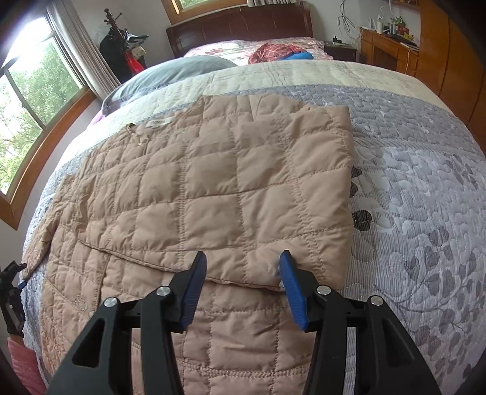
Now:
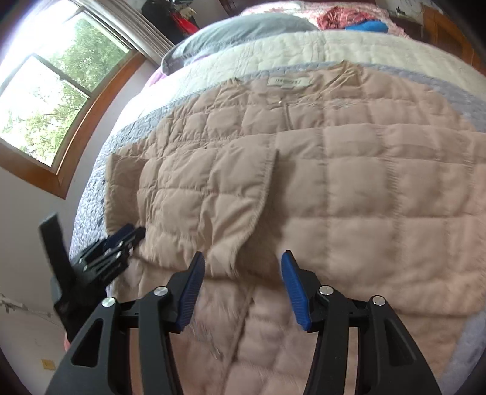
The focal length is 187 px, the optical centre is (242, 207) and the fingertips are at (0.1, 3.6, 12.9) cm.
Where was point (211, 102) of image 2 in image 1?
[110, 144]
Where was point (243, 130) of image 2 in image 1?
[119, 162]
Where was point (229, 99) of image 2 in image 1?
[120, 141]
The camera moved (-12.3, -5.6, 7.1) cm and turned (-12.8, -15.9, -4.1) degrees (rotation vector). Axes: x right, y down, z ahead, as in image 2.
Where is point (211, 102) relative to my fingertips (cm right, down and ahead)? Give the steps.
Match in image 1: (110, 144)
Lens distortion: too large to triangulate
Depth by eye ≈ 24.9 cm
Right of the camera ≈ -4.7 cm
Down from the camera ≈ -15.9 cm
Offset = (right, down, depth) − fingertips = (-4.7, -15.9, 24.9) − (0.1, 3.6, 12.9) = (-4.8, -19.5, 12.0) cm
Between the fingers? no
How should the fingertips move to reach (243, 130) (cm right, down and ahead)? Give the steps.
Match in image 1: (119, 162)
Lens distortion: too large to triangulate
Depth by eye ≈ 20.8 cm
Right of the camera ≈ 0.0 cm
Down from the camera ≈ -9.1 cm
Offset = (right, down, depth) − fingertips = (0.0, -9.1, 20.8) − (0.1, 3.6, 12.9) = (-0.1, -12.7, 7.9) cm
Between the fingers? no
